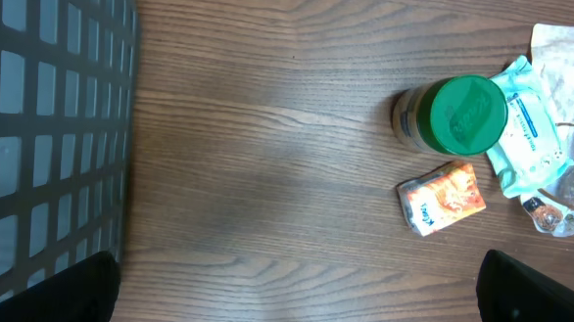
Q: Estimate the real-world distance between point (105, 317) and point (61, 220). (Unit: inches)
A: Roughly 5.2 inches
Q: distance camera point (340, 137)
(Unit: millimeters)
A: Roughly 335 millimeters
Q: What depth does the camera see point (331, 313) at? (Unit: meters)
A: Roughly 0.352 meters
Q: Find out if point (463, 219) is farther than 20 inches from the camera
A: No
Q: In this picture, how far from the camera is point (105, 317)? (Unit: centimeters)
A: Roughly 9.1 centimeters
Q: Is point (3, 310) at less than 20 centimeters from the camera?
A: Yes
